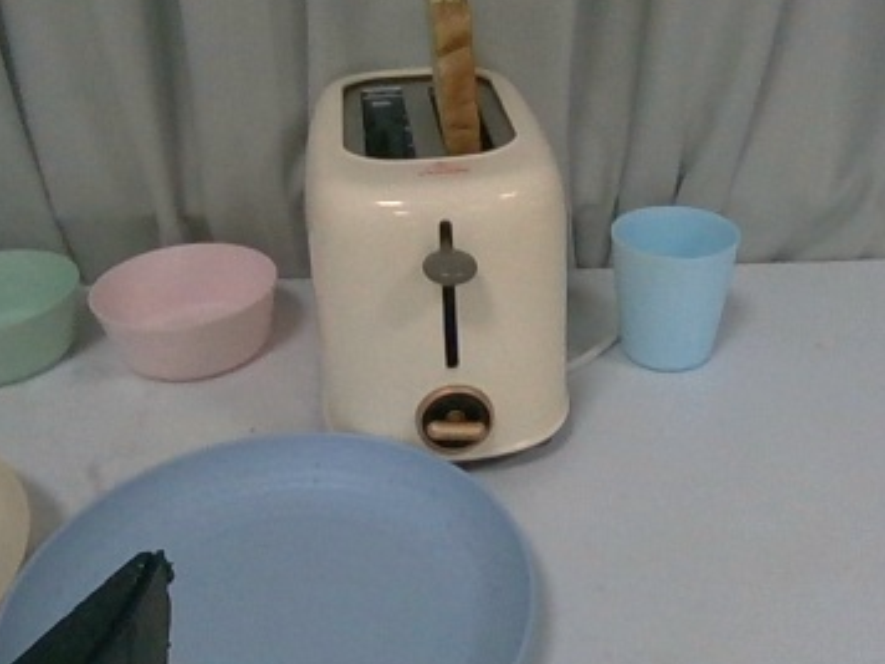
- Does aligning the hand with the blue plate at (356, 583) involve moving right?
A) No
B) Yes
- A) No
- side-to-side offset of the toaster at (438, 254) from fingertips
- Left by 16 millimetres
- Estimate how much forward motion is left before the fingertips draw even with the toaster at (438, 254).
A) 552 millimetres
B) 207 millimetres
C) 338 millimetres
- C) 338 millimetres
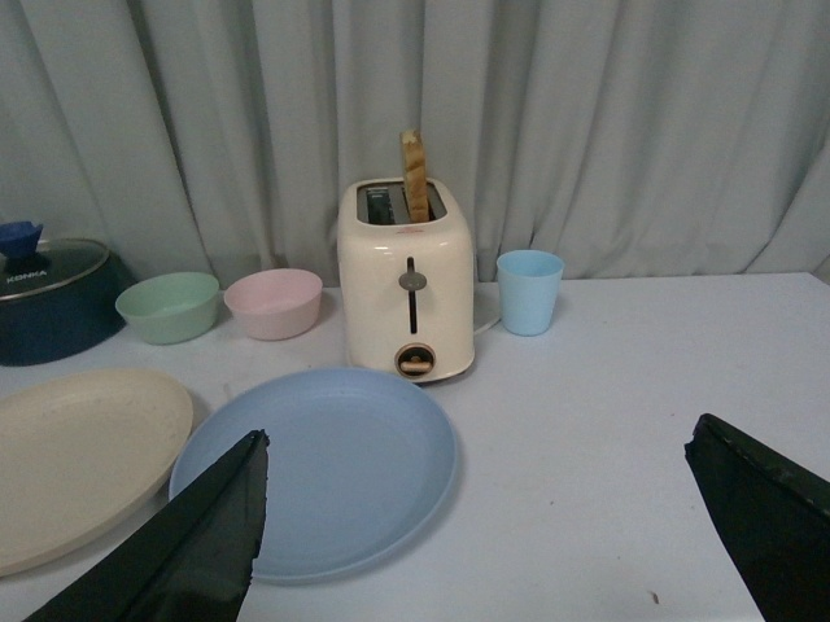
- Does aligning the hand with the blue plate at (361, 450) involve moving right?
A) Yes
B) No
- B) No
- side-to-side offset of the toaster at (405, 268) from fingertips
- Left by 19 millimetres
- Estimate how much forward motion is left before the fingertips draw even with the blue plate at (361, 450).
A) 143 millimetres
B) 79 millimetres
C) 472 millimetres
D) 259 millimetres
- D) 259 millimetres
